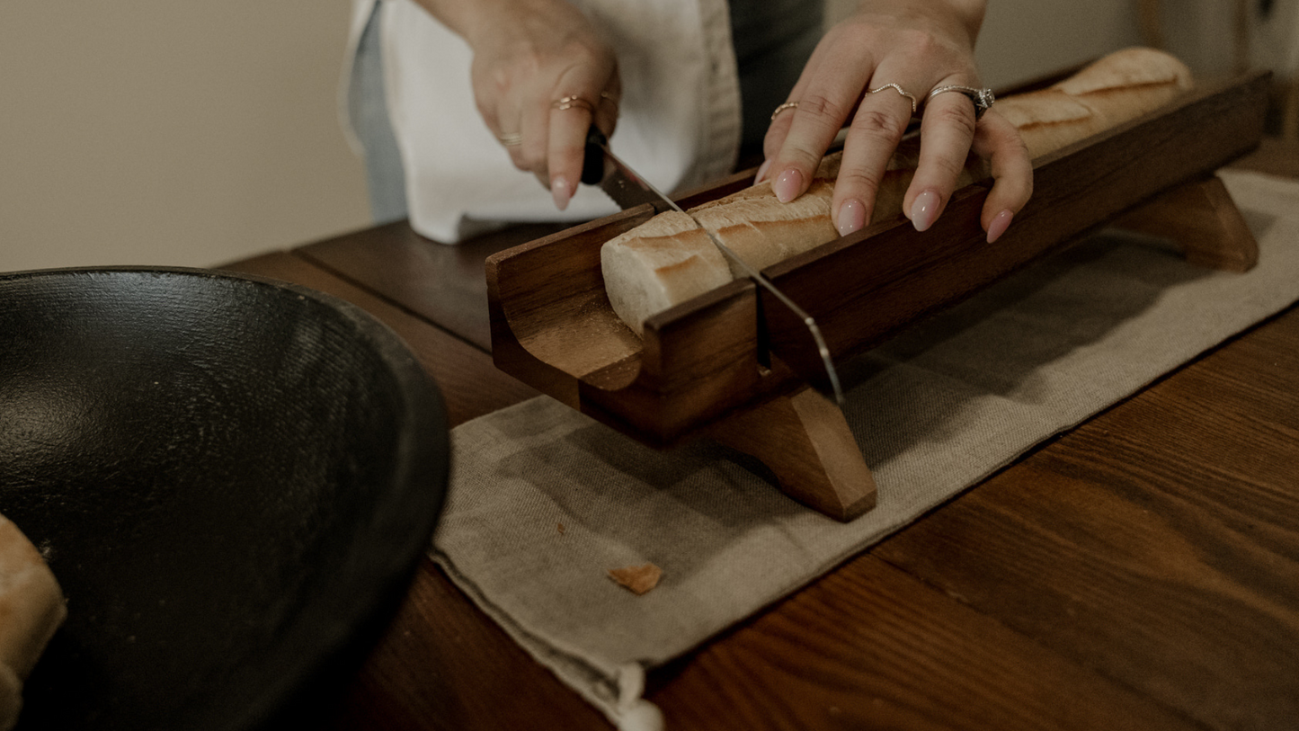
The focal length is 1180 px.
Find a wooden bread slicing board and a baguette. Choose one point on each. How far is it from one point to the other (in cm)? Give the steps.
Wooden bread slicing board: pixel (838, 280), depth: about 56.8 cm
Baguette: pixel (808, 219), depth: about 61.2 cm
Offset across the image: about 3.6 cm
Depth offset = 61.2 - 56.8 = 4.4 cm
Total distance = sqrt(offset across the image^2 + depth offset^2) = sqrt(3.6^2 + 4.4^2) = 5.7 cm
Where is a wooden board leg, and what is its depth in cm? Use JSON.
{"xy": [805, 452], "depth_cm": 57.3}
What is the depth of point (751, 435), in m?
0.595
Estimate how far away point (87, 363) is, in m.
0.567
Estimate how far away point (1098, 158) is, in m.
0.699
